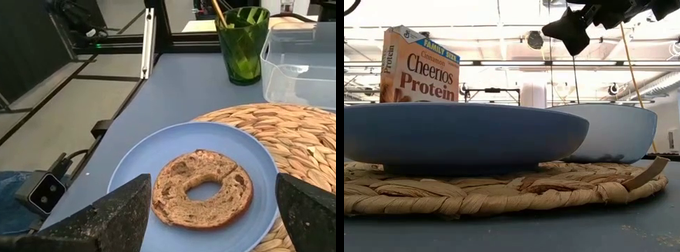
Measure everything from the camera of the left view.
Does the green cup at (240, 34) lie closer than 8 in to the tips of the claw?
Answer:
no
